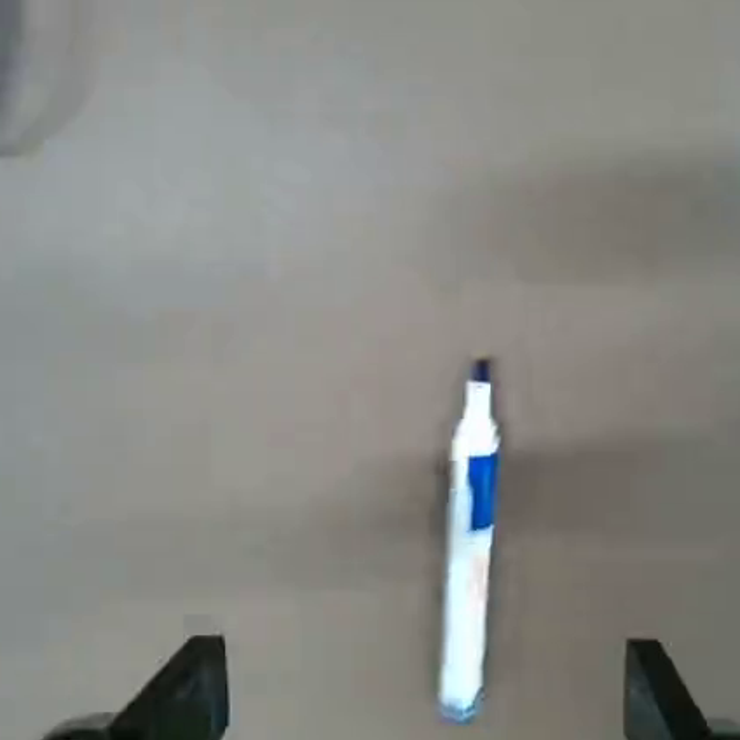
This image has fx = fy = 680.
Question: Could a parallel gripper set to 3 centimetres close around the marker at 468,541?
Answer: Yep

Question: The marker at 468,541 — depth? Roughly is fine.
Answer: Estimated at 24 centimetres.

